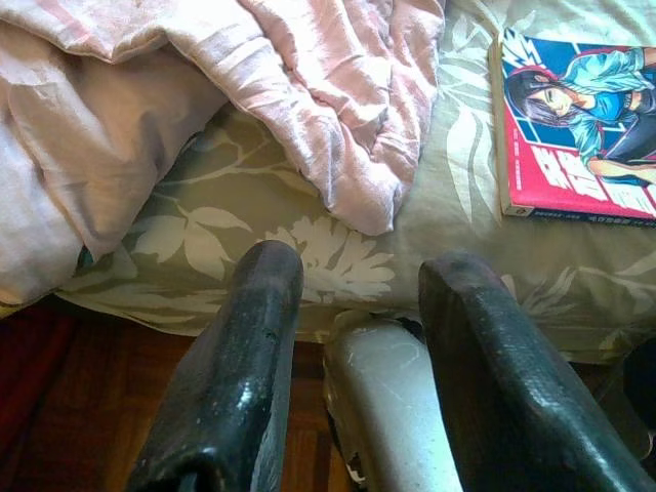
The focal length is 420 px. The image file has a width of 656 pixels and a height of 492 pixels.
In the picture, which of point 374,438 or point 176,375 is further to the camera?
point 374,438

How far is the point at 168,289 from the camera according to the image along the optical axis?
13.17 inches

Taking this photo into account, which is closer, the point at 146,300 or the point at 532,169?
the point at 532,169

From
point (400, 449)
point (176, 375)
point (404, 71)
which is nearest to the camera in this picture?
point (176, 375)

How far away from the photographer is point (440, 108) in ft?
0.988

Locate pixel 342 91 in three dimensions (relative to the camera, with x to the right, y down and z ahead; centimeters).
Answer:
(0.8, -9.8, 25.1)

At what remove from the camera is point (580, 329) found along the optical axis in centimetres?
35.7

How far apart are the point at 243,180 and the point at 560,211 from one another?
216 millimetres

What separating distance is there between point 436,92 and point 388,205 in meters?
0.100

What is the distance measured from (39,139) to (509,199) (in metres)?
0.284

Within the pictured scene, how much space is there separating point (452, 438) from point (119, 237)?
246 mm

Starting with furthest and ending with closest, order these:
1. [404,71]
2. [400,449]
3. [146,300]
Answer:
1. [146,300]
2. [404,71]
3. [400,449]

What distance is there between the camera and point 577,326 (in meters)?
0.350

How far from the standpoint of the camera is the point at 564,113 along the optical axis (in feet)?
0.987

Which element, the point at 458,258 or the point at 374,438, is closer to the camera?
the point at 458,258

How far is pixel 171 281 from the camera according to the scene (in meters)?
0.317

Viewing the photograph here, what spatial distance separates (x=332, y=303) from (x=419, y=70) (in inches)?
7.31

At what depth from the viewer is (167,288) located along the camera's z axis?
332mm

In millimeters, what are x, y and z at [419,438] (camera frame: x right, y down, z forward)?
(43, 89, 199)

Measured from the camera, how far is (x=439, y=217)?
11.33 inches

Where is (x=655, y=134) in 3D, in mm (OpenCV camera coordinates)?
(240, -87, 302)

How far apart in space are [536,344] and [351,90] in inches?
8.77

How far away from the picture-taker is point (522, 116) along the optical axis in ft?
0.970
